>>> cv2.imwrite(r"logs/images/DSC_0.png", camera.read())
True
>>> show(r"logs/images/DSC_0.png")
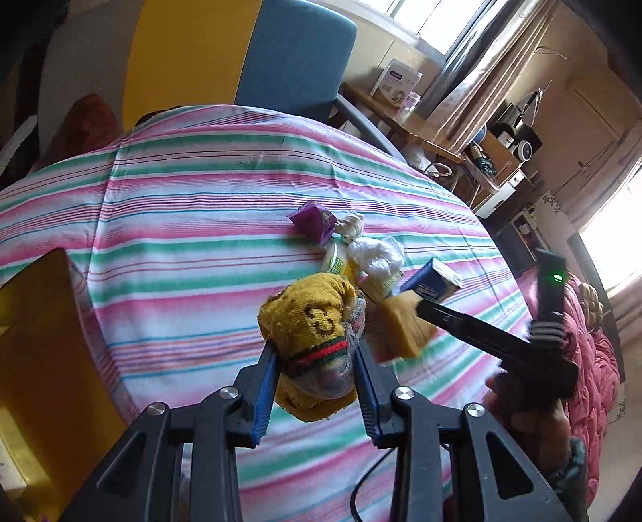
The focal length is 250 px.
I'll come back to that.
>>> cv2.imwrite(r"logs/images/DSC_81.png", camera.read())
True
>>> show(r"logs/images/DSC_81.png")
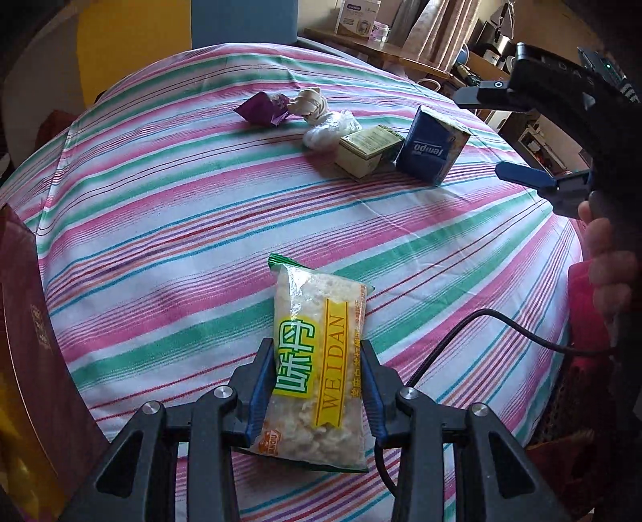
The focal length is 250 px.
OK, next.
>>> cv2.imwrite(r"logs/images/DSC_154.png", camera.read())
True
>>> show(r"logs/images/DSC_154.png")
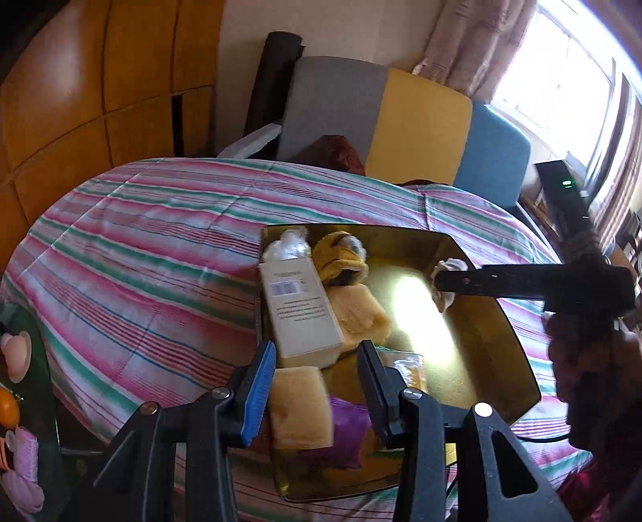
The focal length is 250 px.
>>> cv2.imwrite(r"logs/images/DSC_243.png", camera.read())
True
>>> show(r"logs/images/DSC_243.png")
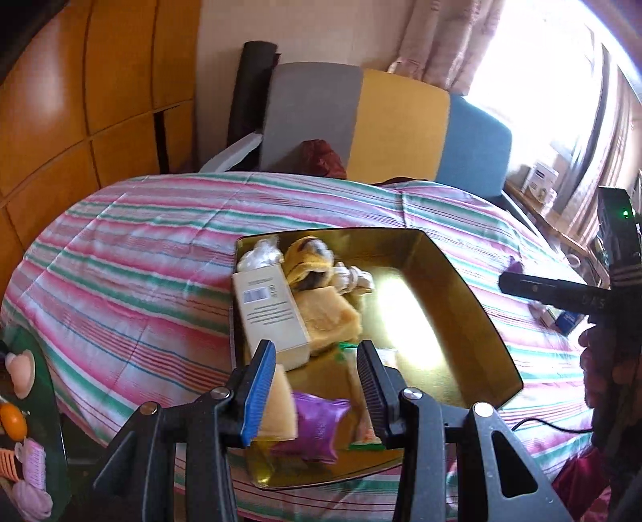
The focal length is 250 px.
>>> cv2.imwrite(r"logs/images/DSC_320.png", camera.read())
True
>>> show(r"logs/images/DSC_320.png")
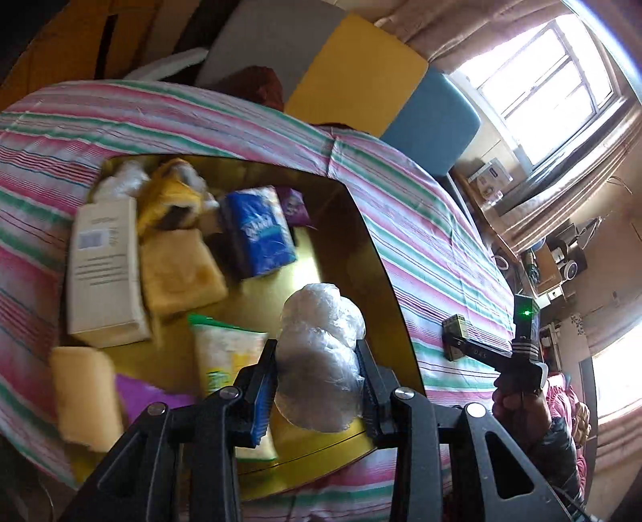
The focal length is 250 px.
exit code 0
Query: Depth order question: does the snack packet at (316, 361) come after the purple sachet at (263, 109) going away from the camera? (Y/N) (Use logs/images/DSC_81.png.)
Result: N
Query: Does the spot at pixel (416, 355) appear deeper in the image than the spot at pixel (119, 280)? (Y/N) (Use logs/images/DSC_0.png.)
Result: Y
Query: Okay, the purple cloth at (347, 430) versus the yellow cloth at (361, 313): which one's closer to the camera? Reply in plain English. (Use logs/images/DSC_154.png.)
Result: The purple cloth, I think.
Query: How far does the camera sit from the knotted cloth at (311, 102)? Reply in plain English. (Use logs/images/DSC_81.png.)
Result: The depth is 0.199 m.
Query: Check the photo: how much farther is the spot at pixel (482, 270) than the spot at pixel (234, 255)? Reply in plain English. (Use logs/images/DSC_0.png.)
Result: Close to 0.218 m.
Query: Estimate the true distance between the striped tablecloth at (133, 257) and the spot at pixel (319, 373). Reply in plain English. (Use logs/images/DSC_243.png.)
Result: That's roughly 0.341 m.
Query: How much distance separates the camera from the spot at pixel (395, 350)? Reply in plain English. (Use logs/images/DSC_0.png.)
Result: That's 0.260 m.
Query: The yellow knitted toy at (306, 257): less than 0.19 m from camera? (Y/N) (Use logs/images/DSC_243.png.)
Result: N
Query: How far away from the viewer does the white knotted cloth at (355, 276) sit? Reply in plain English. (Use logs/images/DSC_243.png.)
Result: Around 0.292 m.
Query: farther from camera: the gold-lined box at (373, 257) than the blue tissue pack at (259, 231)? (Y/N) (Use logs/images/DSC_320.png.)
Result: Y
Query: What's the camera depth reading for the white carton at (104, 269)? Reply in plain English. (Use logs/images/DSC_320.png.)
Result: Estimated at 0.112 m.
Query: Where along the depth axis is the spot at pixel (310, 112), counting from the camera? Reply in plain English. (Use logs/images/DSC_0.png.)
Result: Depth: 0.756 m.
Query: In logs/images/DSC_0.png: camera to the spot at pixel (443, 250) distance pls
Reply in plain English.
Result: Looks like 0.434 m.
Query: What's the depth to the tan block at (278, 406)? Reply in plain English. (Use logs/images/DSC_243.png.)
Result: About 0.149 m from the camera.
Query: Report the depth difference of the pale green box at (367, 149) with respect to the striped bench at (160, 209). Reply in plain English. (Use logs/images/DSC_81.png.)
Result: It's 0.028 m farther away.
